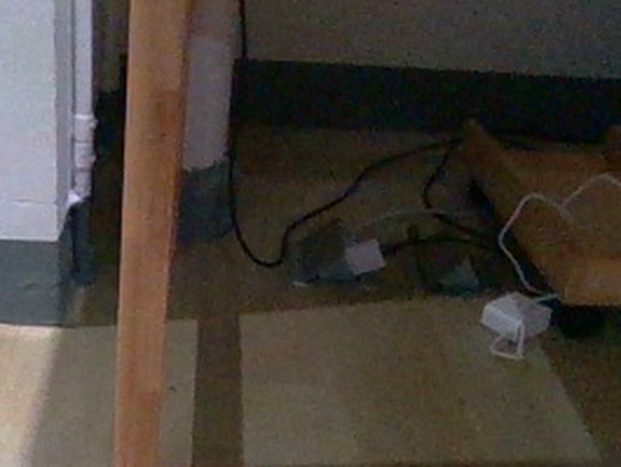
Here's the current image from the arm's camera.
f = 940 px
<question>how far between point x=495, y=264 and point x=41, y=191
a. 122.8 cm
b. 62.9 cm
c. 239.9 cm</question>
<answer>b</answer>
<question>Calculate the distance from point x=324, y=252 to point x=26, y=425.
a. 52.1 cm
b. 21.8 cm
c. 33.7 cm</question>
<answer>a</answer>
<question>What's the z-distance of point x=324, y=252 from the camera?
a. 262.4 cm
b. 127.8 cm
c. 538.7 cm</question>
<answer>b</answer>
